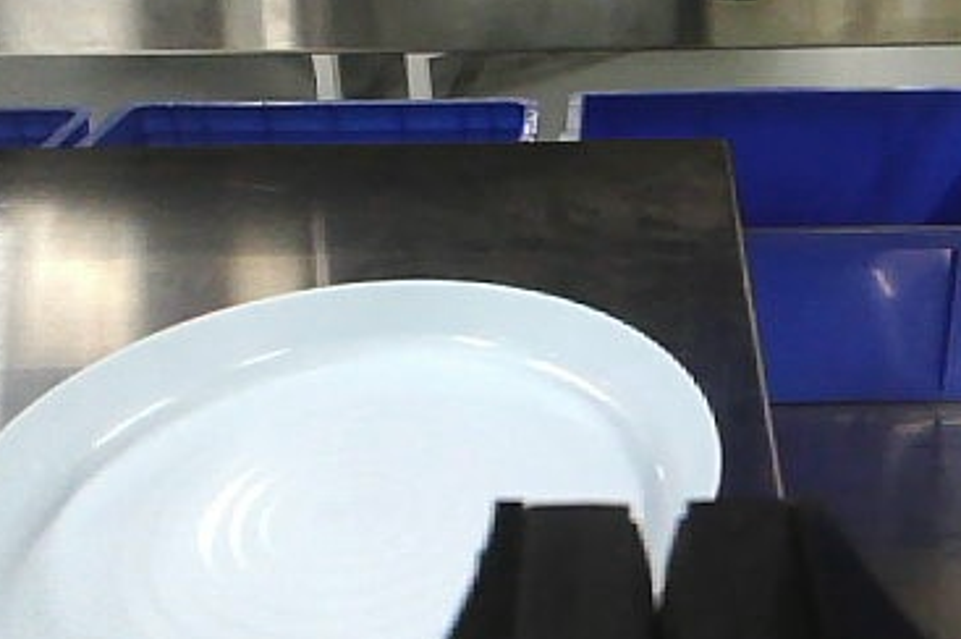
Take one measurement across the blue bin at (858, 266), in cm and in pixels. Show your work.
Physical size ≈ 29.4 cm
Edge pixels: (858, 92), (858, 401)
Size in the image = 401 - 92 = 309 px
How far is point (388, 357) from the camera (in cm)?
37.4
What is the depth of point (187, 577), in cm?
29.2
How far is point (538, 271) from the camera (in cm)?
46.0
